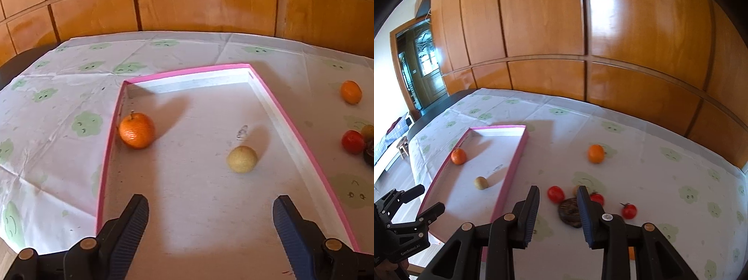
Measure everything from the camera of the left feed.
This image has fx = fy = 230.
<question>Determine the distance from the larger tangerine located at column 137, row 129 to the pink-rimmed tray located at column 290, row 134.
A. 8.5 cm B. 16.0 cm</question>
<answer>B</answer>
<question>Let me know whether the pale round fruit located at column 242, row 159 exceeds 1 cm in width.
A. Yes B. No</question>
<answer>A</answer>
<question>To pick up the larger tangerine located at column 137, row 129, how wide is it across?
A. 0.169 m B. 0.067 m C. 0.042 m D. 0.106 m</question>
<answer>C</answer>
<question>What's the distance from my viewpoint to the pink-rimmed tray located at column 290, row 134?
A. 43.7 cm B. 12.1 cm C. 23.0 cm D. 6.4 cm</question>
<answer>C</answer>
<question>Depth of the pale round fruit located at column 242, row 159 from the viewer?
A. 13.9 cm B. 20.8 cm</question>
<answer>B</answer>
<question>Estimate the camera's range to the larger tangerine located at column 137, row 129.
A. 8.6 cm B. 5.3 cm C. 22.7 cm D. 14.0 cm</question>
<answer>C</answer>
